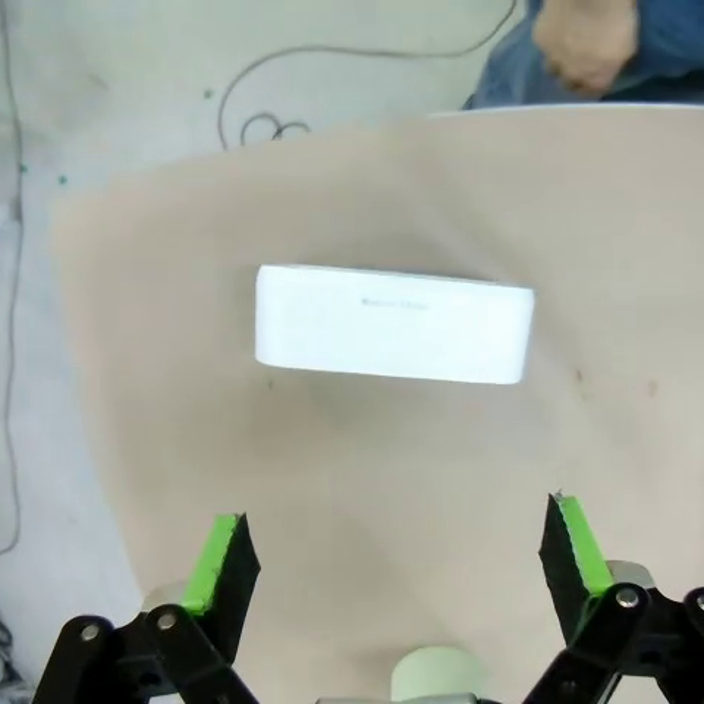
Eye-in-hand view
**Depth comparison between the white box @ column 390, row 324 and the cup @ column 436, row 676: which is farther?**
The cup.

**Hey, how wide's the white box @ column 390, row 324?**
It's about 4.8 cm across.

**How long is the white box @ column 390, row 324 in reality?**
My estimate is 13.3 cm.

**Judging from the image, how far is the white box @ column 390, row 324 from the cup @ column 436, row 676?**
Around 25.0 cm, point to point.

